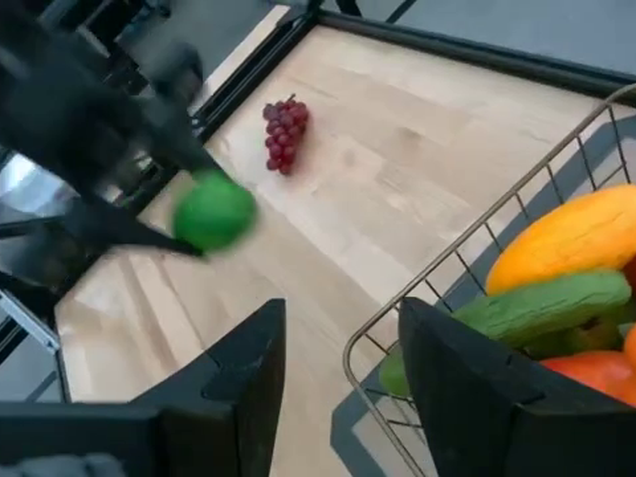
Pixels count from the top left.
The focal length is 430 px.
Q: Assess if point <403, 204> is at a larger distance from the camera than point <139, 200>. True or false?
A: false
Q: please estimate depth for point <252, 145>
A: 70.2 cm
Q: How much distance separates the camera from point <429, 203>?
A: 47.4 cm
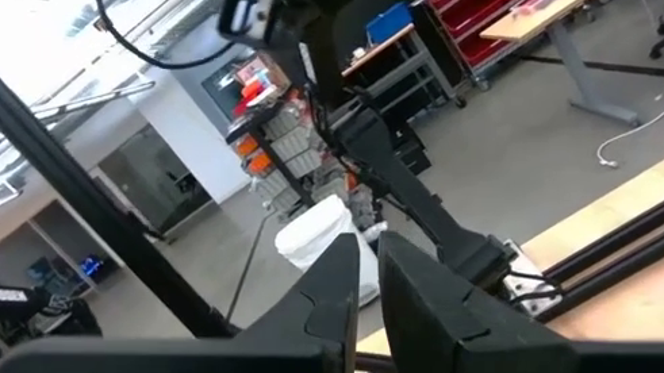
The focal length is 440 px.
Q: Assess if point <437, 72> is at a larger distance from the camera than point <611, 149>. True or false?
A: true
Q: please estimate depth for point <168, 166>
A: 541.1 cm
Q: How much distance separates the camera from point <488, 212>?
A: 253.8 cm
